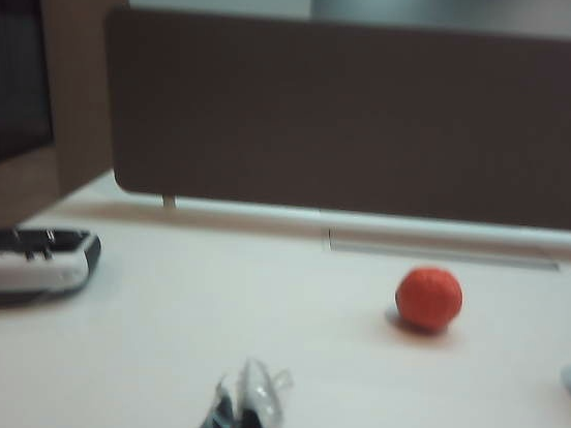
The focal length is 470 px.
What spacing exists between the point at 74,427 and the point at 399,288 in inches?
14.57

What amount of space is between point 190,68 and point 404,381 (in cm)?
61.4

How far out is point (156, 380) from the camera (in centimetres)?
44.1

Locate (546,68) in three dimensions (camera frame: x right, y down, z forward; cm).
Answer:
(41.9, -23.3, 77.0)

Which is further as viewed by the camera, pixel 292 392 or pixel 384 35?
pixel 384 35

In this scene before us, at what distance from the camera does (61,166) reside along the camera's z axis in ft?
7.778

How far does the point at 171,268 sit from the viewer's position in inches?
26.34

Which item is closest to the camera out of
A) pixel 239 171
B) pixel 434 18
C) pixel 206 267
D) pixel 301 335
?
pixel 301 335

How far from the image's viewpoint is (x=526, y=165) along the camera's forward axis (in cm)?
83.4

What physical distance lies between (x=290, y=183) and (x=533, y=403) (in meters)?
0.544

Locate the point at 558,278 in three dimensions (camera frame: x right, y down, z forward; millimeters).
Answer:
(423, 101, 735)

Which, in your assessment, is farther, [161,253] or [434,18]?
[434,18]

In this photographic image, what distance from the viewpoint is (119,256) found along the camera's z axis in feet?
2.265

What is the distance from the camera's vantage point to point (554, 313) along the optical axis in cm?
62.7

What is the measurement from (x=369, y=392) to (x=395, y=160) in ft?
1.623

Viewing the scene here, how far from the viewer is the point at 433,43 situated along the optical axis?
2.523ft

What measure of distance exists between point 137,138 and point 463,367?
67.0cm

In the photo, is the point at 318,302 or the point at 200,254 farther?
the point at 200,254

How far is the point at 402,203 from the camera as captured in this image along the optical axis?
87.9 cm

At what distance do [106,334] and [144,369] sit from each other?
78 millimetres

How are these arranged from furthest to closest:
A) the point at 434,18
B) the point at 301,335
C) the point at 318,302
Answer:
the point at 434,18
the point at 318,302
the point at 301,335

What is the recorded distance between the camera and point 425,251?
2.622 ft

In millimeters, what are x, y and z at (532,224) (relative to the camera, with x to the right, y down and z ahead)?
(455, 20, 877)
